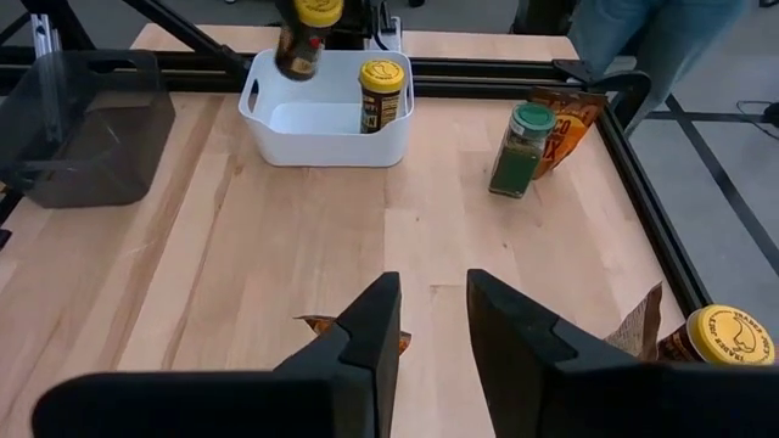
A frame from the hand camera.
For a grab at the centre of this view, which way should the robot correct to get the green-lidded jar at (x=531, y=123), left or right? right
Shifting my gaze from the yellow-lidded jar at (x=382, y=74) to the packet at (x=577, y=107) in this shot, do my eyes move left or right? right
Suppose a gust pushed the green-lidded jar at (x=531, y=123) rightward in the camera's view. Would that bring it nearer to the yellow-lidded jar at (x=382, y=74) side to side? no
